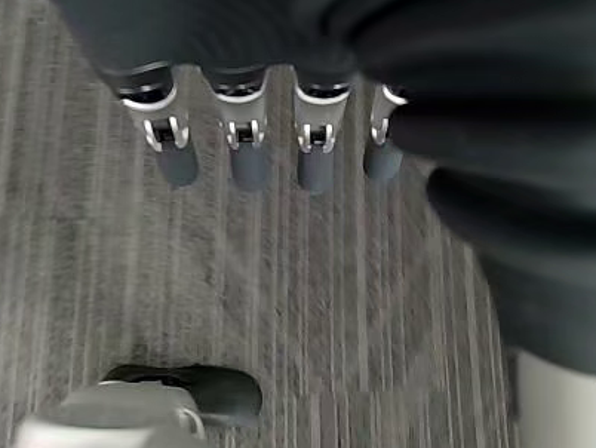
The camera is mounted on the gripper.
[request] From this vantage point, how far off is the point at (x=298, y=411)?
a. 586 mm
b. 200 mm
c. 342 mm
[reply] a.
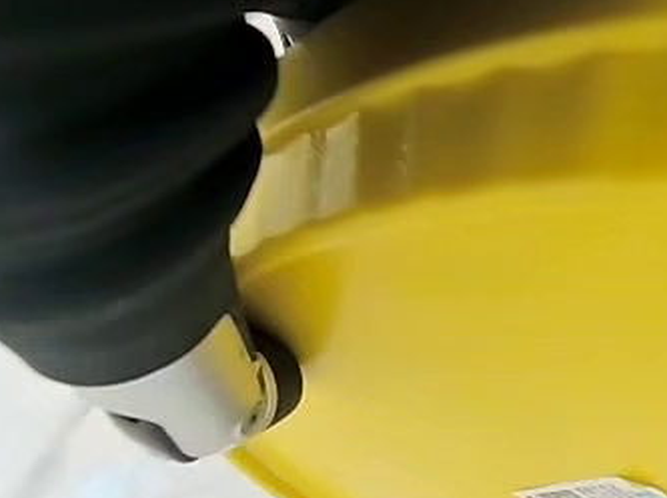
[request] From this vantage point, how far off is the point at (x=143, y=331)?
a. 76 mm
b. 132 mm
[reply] a.
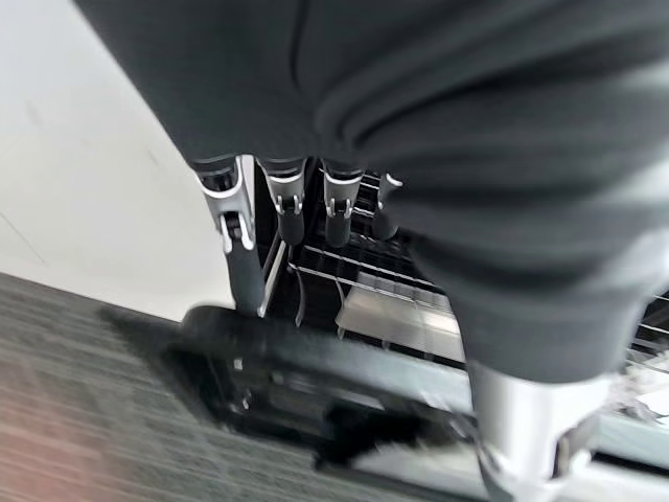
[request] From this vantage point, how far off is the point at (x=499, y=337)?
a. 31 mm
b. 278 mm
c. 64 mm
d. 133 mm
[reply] c.
